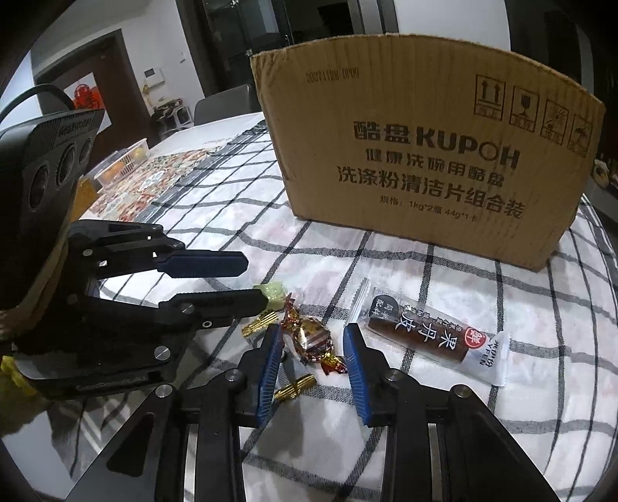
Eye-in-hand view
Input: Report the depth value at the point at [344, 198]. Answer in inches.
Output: Close to 7.0 inches.
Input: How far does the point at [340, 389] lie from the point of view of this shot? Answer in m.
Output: Estimated at 0.120 meters.
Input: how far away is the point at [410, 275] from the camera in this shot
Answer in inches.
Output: Estimated at 6.3 inches.
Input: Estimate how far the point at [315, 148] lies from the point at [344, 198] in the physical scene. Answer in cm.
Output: Just about 4.5 centimeters.
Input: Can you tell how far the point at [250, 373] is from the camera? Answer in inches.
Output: 3.1 inches, roughly.
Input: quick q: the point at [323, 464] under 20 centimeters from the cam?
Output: yes
